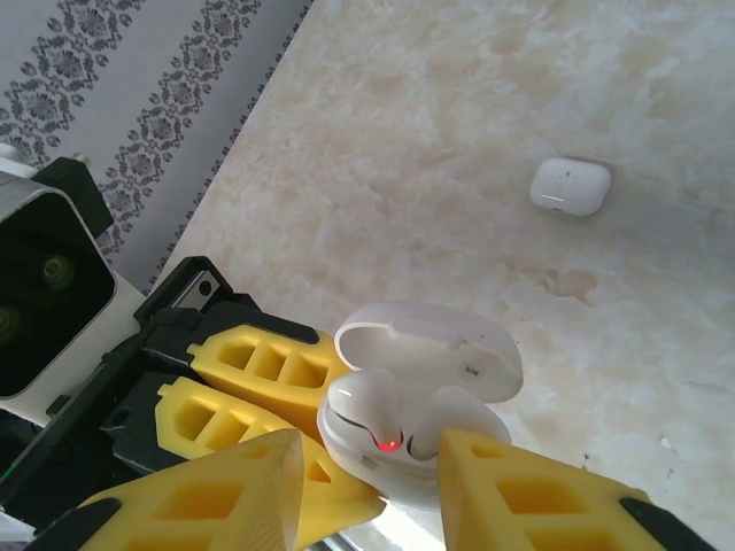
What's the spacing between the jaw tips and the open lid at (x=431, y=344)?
27 mm.
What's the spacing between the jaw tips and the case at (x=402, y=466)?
11 mm.
